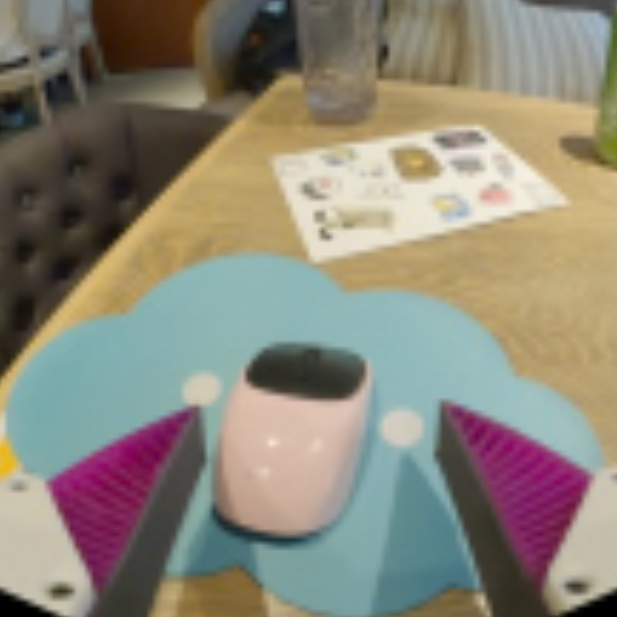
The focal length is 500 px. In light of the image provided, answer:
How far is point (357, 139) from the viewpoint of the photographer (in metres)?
0.455

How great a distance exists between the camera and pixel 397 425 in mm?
240

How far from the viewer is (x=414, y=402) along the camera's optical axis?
248 mm

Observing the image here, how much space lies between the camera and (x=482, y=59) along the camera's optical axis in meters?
0.996

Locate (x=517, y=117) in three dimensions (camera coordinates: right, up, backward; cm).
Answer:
(22.6, 19.8, -47.5)

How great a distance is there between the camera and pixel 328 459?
0.198 meters

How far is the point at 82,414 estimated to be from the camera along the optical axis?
25.5 centimetres

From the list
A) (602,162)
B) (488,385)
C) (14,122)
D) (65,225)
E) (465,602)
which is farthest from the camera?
(14,122)

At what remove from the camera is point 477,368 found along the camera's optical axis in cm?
25.7

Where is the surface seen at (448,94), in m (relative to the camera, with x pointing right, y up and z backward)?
(0.164, 0.243, -0.525)

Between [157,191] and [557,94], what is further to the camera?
[557,94]

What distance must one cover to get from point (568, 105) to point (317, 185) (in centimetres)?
34.3

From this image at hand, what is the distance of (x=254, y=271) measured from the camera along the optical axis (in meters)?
0.330

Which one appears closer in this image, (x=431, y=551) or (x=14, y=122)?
(x=431, y=551)

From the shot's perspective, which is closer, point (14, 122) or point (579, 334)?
point (579, 334)

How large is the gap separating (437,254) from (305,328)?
0.355ft

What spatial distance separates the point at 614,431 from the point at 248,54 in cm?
121.1

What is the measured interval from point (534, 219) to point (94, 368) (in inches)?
12.70

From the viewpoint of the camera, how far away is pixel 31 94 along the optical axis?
2.215 meters

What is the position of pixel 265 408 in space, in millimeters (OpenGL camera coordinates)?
(-18, -43, -212)

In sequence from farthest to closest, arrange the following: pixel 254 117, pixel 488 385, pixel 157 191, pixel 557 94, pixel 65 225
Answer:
pixel 557 94 → pixel 157 191 → pixel 65 225 → pixel 254 117 → pixel 488 385

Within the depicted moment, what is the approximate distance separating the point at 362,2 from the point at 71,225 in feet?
1.662

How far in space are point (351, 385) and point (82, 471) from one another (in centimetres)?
13.3
